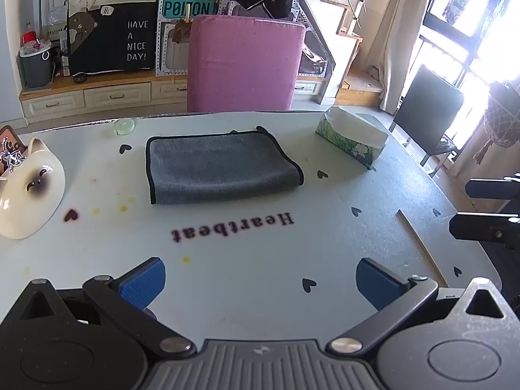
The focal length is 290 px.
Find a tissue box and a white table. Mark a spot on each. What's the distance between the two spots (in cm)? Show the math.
Tissue box: at (354, 136), depth ≈ 67.2 cm
White table: at (246, 258), depth ≈ 45.9 cm
Gap across the image ≈ 35.0 cm
Depth gap = 67.2 − 45.9 = 21.3 cm
Total distance = √(gap across the image² + depth gap²) = √(35.0² + 21.3²) = 41.0 cm
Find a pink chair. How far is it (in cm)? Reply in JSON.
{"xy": [244, 65], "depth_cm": 169.1}
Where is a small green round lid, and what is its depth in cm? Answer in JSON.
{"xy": [124, 126], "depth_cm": 60.0}
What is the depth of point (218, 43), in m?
1.526
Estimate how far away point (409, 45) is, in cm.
228.7
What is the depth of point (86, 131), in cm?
58.0
